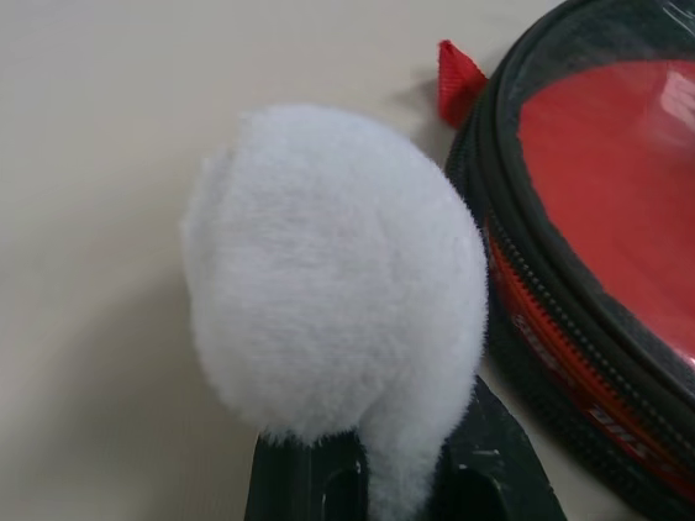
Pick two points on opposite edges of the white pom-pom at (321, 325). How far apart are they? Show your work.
Actual size ≈ 4.1 cm
Edge pixels: (244, 418), (445, 178)
Size in the image = √((445 − 244)² + (418 − 178)²) = 313 px
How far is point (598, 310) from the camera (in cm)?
8.8
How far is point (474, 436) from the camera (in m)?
0.06
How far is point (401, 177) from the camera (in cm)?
6.2
